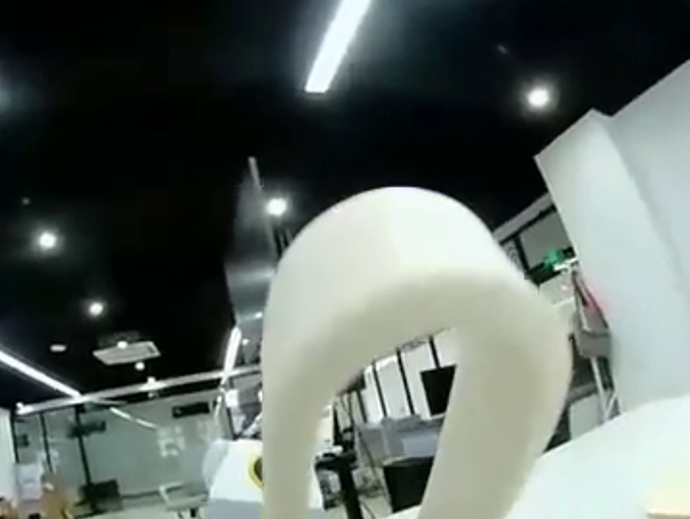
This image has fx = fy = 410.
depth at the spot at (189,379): 14.7 feet
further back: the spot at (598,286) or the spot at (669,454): the spot at (598,286)
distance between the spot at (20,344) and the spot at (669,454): 18.6 feet
